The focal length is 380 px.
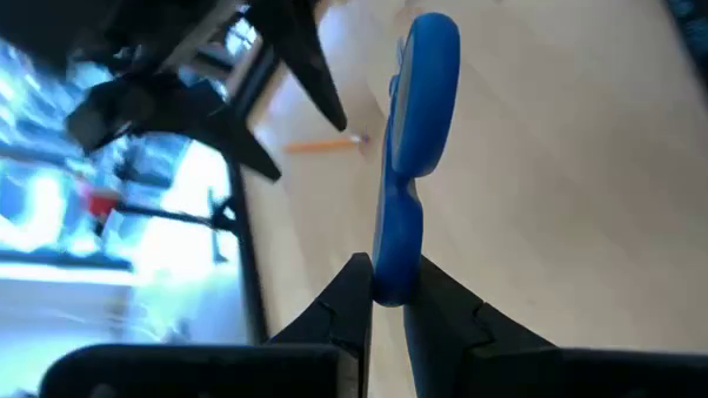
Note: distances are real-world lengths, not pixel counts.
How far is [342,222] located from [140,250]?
4704mm

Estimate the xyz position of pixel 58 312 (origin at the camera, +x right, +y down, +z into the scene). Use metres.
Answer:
(-3.107, 1.199, 3.925)

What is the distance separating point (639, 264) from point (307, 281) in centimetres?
32.1

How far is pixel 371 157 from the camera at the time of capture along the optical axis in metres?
0.40

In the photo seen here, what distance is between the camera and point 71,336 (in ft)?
12.98

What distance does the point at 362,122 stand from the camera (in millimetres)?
418

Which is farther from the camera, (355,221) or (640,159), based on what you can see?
(355,221)

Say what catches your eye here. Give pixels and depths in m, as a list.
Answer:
- scissors (409, 164): 0.085 m

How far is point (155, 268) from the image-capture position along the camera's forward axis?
3797 mm

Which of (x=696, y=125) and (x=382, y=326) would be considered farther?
(x=382, y=326)

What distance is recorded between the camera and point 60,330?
3.91m

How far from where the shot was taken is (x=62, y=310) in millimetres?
3949

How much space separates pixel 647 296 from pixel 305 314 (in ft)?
0.70

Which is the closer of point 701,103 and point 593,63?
point 701,103

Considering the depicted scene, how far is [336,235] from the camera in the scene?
1.364 feet

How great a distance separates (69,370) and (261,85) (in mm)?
656

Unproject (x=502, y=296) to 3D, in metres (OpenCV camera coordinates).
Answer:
(0.103, 0.067, 0.262)

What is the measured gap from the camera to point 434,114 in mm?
77
